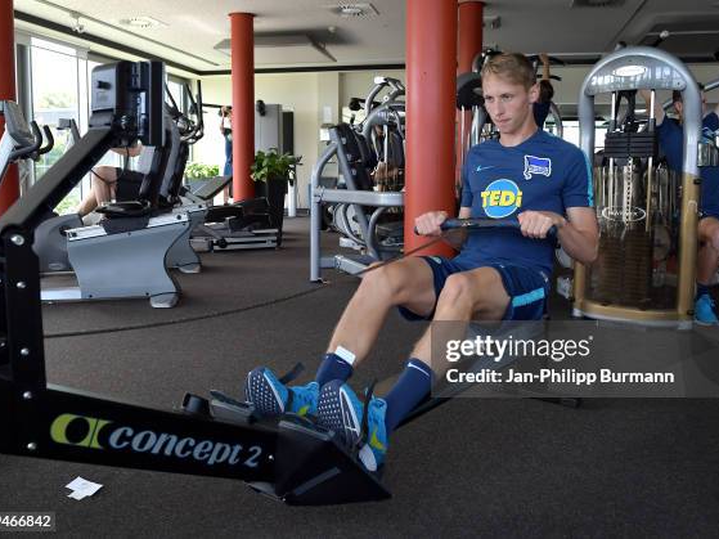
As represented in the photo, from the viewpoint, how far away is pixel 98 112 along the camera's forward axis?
1593 mm

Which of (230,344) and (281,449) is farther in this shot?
(230,344)

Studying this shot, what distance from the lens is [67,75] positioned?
10410mm

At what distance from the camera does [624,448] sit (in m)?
2.12

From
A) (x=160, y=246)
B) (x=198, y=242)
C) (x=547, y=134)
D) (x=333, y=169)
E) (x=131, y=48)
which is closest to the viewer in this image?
(x=547, y=134)

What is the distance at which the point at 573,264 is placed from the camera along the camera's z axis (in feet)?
12.0

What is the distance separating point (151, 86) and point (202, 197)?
578 centimetres

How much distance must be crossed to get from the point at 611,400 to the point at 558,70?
1194 cm

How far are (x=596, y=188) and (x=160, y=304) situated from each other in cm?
248

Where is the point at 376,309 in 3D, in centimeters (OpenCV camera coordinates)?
(4, 10, 180)

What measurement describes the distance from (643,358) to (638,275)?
22.1 inches

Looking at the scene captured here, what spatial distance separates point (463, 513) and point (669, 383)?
4.60ft

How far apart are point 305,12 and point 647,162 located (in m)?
6.83

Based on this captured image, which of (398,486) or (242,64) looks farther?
(242,64)

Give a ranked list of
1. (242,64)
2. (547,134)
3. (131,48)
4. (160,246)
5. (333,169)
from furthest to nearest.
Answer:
1. (333,169)
2. (131,48)
3. (242,64)
4. (160,246)
5. (547,134)

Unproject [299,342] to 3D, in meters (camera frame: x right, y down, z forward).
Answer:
(-0.28, 0.34, 3.39)

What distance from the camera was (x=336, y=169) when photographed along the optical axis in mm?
14477

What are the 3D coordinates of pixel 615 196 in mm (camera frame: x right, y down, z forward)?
(1206, -345, 3450)

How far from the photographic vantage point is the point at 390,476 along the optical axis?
6.29 ft

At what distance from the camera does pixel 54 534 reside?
158cm

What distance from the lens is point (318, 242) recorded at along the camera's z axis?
5.09 m

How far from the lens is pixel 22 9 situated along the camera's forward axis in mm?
8800

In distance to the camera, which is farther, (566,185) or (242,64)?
(242,64)
